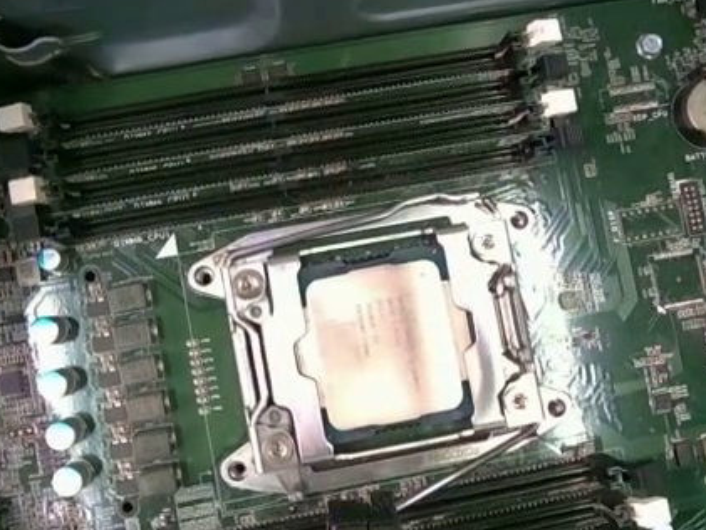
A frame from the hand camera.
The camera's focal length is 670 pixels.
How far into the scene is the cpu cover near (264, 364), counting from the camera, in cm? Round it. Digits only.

19

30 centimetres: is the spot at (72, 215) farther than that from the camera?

No

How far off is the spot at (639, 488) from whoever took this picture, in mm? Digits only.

180

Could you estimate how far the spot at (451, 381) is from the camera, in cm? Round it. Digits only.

19

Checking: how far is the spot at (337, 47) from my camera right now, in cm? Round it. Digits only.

20

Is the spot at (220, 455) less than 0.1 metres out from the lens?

No

